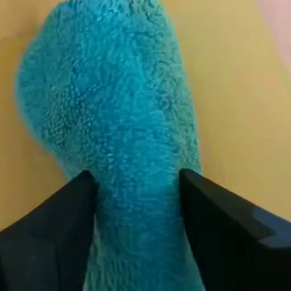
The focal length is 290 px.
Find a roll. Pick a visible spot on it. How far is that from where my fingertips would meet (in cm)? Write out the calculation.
Where the fingertips would meet: at (136, 181), depth: about 10.9 cm
Roll: at (107, 105), depth: about 10.3 cm
Forward = object depth - fingertip depth = 10.3 - 10.9 = -0.6 cm
Right of the fingertips: about -1.1 cm
Down from the fingertips: about -2.8 cm
Straight-line distance = sqrt(forward^2 + right^2 + down^2) = sqrt((-0.6)^2 + (-1.1)^2 + (-2.8)^2) = 3.1 cm
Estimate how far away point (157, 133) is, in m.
0.10
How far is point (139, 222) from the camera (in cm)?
9.5
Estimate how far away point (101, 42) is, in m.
0.11
